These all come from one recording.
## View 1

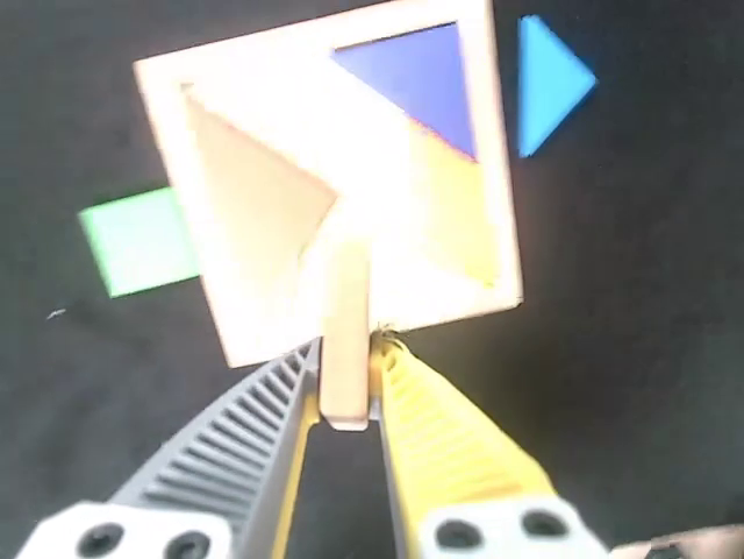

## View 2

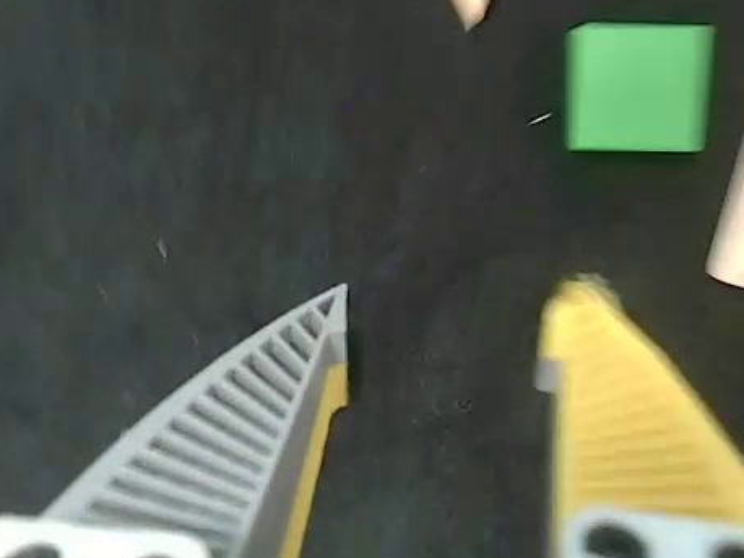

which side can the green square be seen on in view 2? right
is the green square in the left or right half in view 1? left
